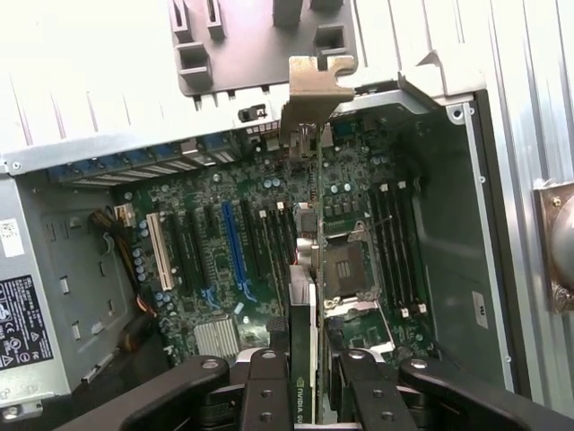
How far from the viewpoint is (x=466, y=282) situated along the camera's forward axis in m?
0.316

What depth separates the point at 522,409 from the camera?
7.9 centimetres

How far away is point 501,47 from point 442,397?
1.535 feet

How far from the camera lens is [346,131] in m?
0.394

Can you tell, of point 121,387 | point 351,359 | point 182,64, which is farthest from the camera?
point 182,64

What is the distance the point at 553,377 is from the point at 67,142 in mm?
604

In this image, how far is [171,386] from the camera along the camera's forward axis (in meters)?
0.088

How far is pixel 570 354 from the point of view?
45.7cm

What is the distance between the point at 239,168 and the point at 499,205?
0.833 ft

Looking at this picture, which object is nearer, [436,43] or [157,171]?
[157,171]

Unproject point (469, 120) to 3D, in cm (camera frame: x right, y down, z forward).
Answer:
(13.2, -7.1, 25.2)

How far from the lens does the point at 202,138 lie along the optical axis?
10.98 inches

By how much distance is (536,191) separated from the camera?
0.430 m

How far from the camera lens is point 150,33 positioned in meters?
0.401

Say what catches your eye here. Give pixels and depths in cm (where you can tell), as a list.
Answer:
- gpu (304, 288)
- bracket (315, 85)
- socket (344, 269): 40.4 cm

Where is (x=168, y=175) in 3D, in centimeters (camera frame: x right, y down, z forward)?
(-13.0, -4.9, 39.0)

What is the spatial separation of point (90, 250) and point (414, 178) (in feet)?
1.106

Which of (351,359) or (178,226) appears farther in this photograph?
(178,226)
